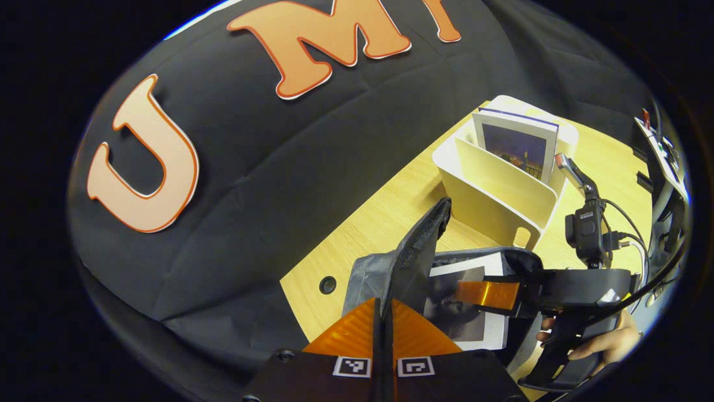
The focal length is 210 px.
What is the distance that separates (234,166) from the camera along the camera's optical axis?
0.36 metres

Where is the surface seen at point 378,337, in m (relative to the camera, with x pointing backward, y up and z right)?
(-0.082, -0.078, 0.009)

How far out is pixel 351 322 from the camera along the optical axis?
9.8cm

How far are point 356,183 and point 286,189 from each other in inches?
8.10

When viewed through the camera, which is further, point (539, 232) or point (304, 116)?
point (304, 116)

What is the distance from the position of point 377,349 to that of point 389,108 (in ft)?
1.88

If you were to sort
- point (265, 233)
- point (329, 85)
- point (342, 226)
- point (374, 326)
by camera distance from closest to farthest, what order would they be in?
point (374, 326) < point (329, 85) < point (265, 233) < point (342, 226)

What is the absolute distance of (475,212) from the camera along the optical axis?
36.5 centimetres

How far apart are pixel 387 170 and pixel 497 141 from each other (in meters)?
0.36

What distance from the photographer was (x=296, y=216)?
1.726 feet

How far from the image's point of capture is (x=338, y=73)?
14.70 inches

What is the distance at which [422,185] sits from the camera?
584 millimetres

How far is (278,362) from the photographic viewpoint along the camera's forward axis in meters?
0.05

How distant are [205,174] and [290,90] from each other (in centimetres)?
24.8

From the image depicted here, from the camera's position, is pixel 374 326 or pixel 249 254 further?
pixel 249 254

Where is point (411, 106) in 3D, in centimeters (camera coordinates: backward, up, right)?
(-54.3, 32.2, 15.4)

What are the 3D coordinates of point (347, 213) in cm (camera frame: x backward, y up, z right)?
(-63.6, -4.4, -2.8)

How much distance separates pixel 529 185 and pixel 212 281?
0.81 m

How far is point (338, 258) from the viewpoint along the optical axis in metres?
0.57

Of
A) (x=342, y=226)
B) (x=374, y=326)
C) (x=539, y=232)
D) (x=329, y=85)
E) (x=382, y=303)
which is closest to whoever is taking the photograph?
(x=374, y=326)

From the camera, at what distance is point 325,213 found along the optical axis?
1.913 ft

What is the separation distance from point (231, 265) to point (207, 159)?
327 millimetres

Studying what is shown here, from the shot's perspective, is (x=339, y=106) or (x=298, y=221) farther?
(x=298, y=221)
